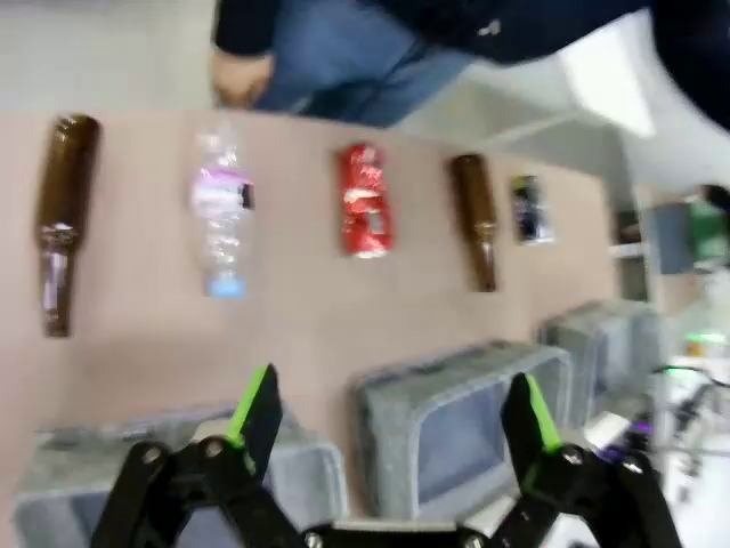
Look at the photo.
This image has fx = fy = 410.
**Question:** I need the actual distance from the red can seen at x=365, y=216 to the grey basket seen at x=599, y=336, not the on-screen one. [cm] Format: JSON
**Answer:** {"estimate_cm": 40.8}

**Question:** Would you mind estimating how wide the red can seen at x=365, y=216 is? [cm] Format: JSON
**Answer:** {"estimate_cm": 4.9}

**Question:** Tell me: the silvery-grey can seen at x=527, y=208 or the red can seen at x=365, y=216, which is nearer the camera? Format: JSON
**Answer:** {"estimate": "red can"}

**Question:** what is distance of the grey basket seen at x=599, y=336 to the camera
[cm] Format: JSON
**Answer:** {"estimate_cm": 56.2}

